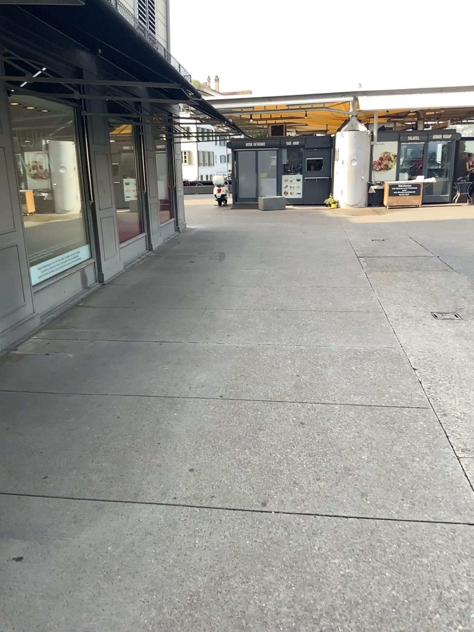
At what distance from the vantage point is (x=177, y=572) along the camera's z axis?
1958 mm

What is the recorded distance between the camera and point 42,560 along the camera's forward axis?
2.03 m

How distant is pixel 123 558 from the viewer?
6.68 ft

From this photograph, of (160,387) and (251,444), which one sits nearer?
(251,444)

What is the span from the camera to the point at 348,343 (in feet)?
14.6

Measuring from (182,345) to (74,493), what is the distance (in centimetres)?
210

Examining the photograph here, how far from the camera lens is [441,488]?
2.43m

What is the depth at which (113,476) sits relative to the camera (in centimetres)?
257

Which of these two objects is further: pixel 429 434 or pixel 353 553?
pixel 429 434

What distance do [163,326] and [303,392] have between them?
191 centimetres

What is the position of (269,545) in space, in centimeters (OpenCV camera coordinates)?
(13, 94, 209)

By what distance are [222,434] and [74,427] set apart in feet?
2.87

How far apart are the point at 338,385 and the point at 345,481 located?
1.16m

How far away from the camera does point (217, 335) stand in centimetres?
468

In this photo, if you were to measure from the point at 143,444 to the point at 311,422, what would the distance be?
979mm

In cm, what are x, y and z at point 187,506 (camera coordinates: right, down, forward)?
(-22, 88, 235)

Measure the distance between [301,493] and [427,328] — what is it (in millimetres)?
2883

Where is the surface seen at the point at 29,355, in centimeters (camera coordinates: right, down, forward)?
(-169, 38, 432)

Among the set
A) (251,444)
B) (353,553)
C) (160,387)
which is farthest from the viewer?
(160,387)

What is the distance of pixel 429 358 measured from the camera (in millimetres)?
4086

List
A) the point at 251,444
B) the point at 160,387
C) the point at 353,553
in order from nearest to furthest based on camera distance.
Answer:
the point at 353,553
the point at 251,444
the point at 160,387

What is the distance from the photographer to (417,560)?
1999 millimetres
